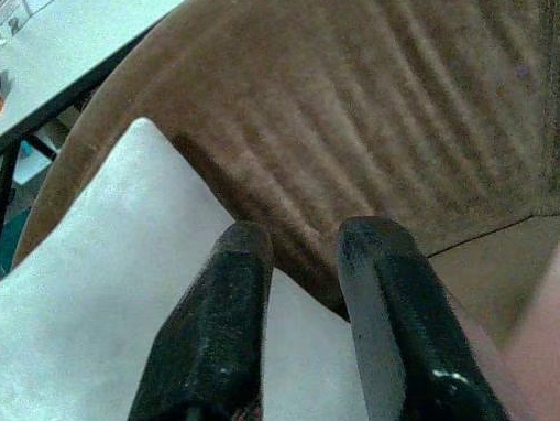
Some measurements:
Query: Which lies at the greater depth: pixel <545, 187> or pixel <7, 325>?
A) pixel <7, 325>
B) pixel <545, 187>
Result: B
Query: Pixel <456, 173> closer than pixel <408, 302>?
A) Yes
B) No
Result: B
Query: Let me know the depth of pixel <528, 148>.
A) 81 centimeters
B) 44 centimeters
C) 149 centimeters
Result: B
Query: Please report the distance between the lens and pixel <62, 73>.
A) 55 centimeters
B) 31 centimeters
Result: A
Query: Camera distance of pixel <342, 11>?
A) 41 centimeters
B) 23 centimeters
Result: A
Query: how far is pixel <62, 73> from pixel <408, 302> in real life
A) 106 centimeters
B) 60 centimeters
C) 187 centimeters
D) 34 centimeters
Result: B
